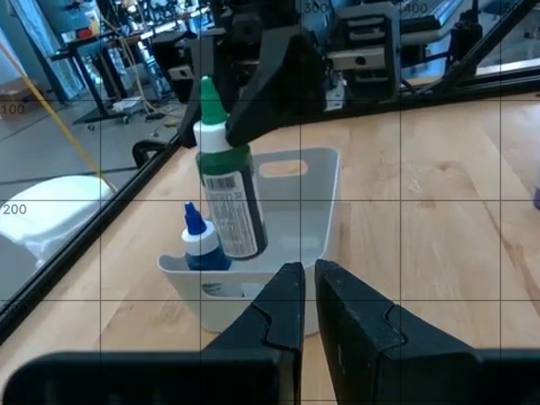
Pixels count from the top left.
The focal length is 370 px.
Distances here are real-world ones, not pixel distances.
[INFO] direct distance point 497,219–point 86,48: 450.3 centimeters
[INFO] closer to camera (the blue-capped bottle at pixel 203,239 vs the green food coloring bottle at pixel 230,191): The green food coloring bottle
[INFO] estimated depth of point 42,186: 145.3 centimeters
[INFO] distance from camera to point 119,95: 422.8 centimeters
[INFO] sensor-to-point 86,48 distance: 392.1 centimeters
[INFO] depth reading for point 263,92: 21.4 centimeters
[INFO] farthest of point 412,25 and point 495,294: Point 412,25
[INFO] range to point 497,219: 37.2 centimeters
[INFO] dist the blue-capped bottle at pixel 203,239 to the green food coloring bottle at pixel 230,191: 7.0 centimeters
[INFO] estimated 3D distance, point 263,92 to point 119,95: 452.9 centimeters
